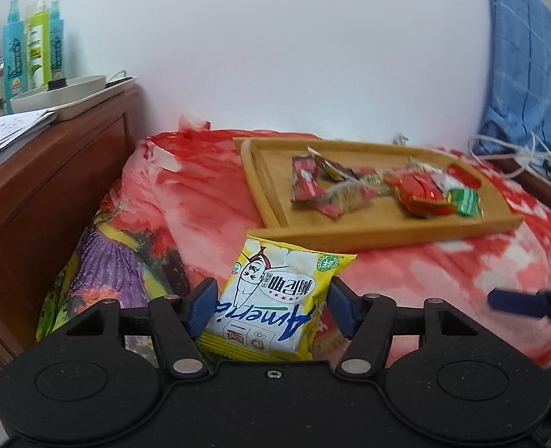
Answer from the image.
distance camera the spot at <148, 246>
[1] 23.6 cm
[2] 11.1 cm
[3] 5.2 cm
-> 1
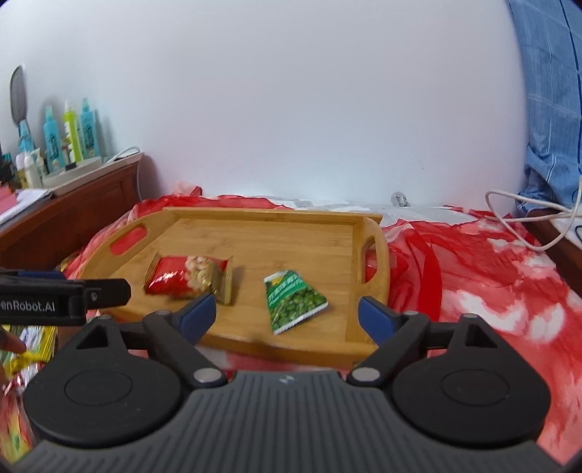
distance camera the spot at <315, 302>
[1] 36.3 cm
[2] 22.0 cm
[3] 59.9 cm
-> 2
